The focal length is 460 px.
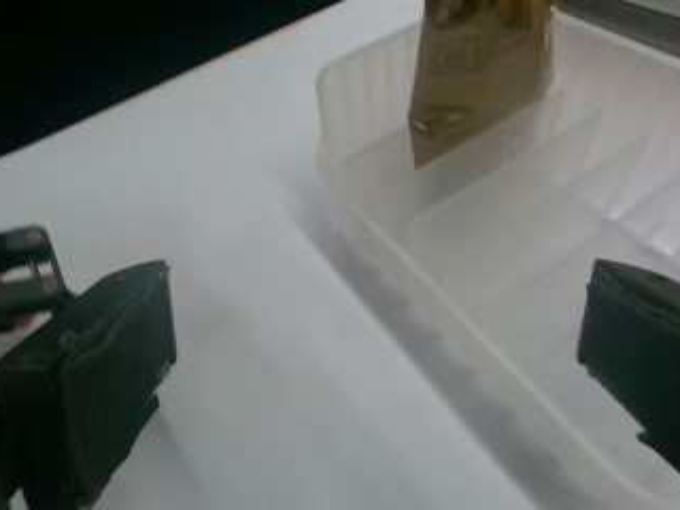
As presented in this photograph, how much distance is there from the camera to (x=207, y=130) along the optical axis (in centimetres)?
36.7

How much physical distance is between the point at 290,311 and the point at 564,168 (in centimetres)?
17.9

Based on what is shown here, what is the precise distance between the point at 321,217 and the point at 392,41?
11.1 cm

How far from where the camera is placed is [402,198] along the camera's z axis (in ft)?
0.764

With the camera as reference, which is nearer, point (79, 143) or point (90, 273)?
point (90, 273)

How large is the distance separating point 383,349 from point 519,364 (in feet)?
0.223

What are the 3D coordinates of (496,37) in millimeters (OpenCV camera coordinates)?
(60, -84, 177)

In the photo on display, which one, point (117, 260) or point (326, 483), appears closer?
point (326, 483)

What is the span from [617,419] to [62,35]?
0.493m

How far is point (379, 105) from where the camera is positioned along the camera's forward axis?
267mm

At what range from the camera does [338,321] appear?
9.98 inches

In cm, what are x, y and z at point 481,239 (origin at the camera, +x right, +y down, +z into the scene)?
(8.5, -1.0, 27.8)

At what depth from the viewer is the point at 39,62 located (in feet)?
1.317

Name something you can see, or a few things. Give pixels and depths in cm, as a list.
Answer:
- pouch [477,64]: 18.4 cm

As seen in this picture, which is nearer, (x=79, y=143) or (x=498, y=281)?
(x=498, y=281)

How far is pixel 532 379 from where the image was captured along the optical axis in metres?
0.226

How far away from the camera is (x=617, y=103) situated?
0.774ft

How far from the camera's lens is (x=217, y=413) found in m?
0.230
